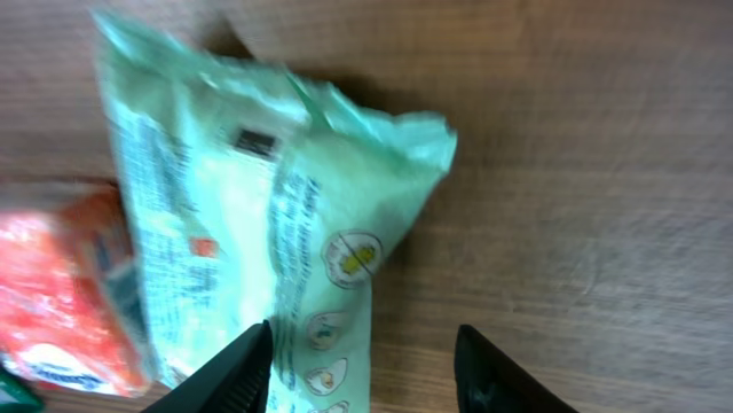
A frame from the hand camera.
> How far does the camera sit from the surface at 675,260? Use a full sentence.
The surface at 675,260 lies at roughly 9.5 centimetres from the camera.
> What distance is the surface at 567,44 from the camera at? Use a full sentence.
The range from the camera to the surface at 567,44 is 8.0 centimetres.
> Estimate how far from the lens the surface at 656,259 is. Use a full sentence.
The depth of the surface at 656,259 is 9.6 centimetres.
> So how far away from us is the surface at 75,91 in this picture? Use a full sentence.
The estimated depth of the surface at 75,91 from the camera is 11.0 centimetres.
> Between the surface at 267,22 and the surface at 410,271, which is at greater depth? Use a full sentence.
Comparing how far the surface at 267,22 and the surface at 410,271 are from the camera, the farther is the surface at 410,271.
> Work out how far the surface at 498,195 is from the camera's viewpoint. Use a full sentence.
From the lens, the surface at 498,195 is about 9.7 centimetres away.
